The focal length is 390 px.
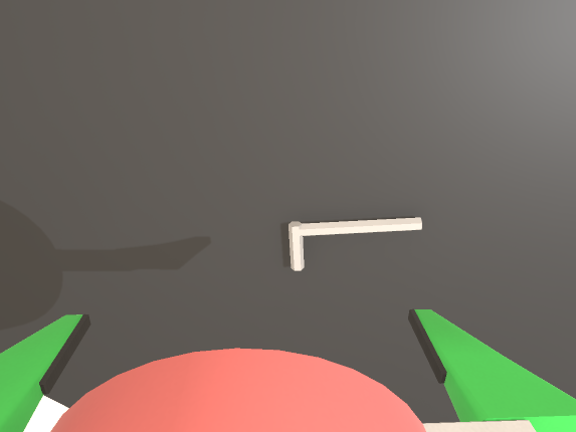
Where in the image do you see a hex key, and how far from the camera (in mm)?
[342,228], 206 mm

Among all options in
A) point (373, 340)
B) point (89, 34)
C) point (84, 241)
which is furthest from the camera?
point (373, 340)

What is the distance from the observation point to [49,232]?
0.701 ft

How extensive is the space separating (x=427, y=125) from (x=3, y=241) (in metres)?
0.232

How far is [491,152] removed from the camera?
0.196m

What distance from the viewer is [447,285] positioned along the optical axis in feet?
0.753

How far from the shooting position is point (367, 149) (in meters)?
0.195

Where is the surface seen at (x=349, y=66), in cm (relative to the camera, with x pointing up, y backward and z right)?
(6.9, -17.9, 2.8)

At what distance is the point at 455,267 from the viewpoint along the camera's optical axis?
0.225 metres

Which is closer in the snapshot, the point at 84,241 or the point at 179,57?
the point at 179,57

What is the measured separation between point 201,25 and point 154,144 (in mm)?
60

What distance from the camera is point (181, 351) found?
0.249 metres

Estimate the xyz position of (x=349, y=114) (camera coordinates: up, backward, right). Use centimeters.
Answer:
(4.9, -18.8, 3.0)

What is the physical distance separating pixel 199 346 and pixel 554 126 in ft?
0.759

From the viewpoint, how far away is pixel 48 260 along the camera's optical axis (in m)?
0.221

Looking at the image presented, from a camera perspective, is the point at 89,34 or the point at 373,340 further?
the point at 373,340

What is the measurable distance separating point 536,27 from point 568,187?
8.4 cm

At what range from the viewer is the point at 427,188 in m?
0.204
